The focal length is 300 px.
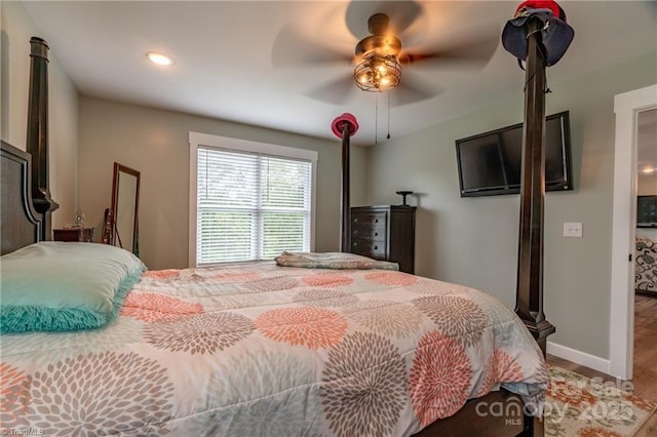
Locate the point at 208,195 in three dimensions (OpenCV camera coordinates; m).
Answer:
(-1.43, -0.28, 3.62)

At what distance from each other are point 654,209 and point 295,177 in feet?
19.4

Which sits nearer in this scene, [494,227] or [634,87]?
[634,87]

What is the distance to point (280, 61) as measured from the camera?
7.44 ft

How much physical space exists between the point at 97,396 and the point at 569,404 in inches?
100

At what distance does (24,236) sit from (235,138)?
2536mm

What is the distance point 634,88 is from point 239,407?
3.19m

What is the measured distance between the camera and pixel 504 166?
2934 mm

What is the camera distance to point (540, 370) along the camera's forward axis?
46.4 inches

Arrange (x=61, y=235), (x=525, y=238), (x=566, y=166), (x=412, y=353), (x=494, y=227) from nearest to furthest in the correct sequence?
(x=412, y=353), (x=525, y=238), (x=61, y=235), (x=566, y=166), (x=494, y=227)

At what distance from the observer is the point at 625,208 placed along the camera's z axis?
7.33 ft

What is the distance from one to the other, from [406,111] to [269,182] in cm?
190

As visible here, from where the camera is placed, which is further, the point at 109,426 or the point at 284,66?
the point at 284,66

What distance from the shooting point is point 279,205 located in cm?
410

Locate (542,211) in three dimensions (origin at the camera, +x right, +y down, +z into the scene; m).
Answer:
(0.92, -0.03, 1.30)

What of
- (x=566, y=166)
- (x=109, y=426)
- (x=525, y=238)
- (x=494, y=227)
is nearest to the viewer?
(x=109, y=426)

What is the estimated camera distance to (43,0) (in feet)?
5.56

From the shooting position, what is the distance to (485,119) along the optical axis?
3.19 meters

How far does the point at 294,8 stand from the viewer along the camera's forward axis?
5.67 ft

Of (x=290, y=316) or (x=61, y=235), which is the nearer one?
(x=290, y=316)

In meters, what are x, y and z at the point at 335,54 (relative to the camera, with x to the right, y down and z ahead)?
(0.05, -1.14, 2.10)

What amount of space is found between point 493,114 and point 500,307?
99.4 inches

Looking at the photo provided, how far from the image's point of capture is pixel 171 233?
11.1ft
